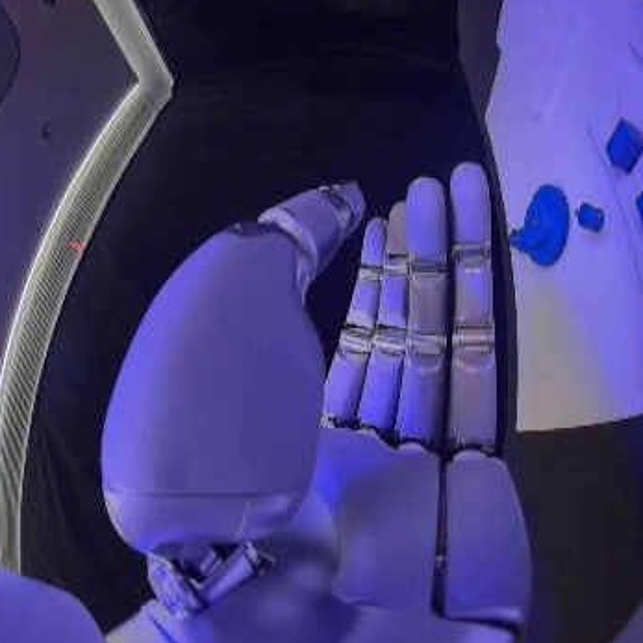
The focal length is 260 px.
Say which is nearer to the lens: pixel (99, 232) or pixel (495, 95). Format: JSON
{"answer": "pixel (495, 95)"}

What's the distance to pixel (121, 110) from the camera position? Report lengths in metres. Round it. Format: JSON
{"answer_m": 1.06}

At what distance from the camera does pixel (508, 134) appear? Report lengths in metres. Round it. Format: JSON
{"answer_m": 0.24}

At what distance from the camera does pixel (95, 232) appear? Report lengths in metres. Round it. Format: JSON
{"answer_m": 1.09}

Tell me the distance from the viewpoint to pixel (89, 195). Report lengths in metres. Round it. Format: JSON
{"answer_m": 1.02}

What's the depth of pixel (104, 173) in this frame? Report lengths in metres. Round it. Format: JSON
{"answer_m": 1.07}

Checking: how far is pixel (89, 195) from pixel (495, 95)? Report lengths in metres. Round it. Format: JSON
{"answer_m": 1.85}

